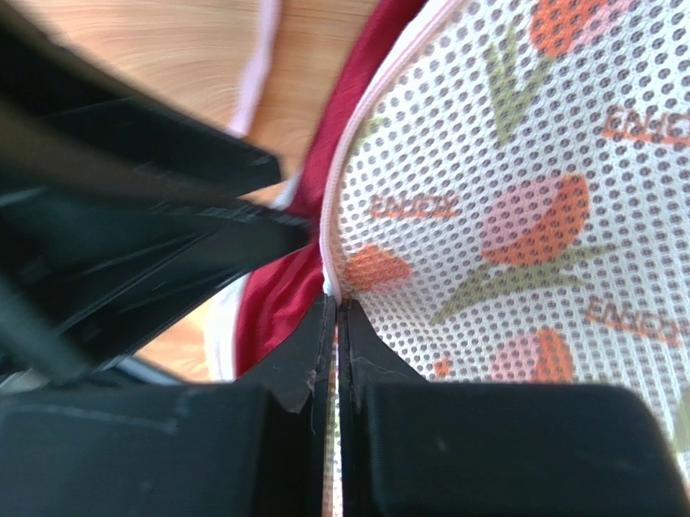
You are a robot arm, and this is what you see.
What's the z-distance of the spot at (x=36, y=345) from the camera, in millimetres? 115 mm.
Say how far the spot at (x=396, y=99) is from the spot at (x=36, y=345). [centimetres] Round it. 11 cm.
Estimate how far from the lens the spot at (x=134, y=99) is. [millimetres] 135 mm.
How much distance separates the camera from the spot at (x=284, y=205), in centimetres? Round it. 21 cm.
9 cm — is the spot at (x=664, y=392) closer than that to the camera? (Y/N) N.
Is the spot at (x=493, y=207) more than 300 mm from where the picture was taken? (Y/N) N.
